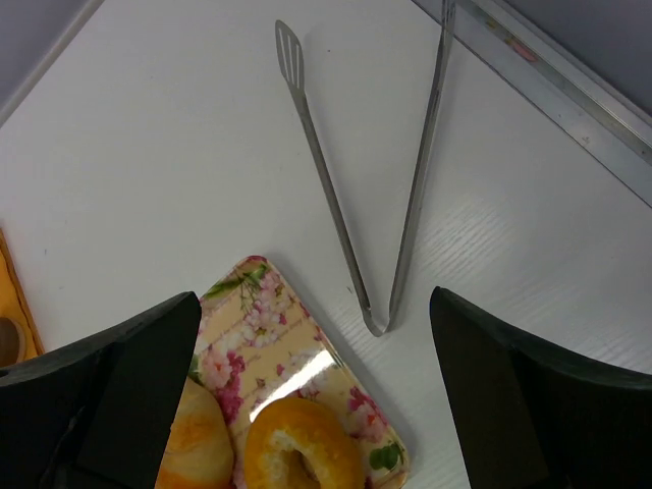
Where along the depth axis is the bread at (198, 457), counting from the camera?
The bread at (198, 457) sits about 0.302 m away.

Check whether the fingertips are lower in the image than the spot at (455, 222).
Yes.

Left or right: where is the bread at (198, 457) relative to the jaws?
left

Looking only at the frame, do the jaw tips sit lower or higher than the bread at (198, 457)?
The jaw tips are higher in the frame.

